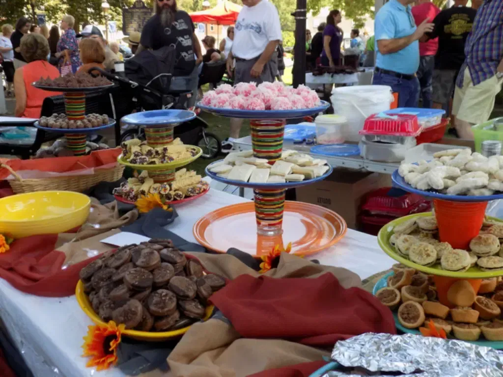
I want to know how far the red cloth napkin at pixel x=300, y=309 is from the camera.
4.1 ft
In the actual world, the wicker basket at pixel x=64, y=181 is how far from the red cloth napkin at pixel x=300, y=309?
3.4 ft
What's the biggest dimension of the blue plastic plate at pixel x=265, y=112?
0.9 ft
Can you estimate how wide the tiered cake stand at pixel x=269, y=200 actually is?
1.0 ft
Roughly how far is the yellow serving plate at pixel x=131, y=332 from the blue plastic plate at pixel x=265, y=112 in the actual scene?
1.8 ft
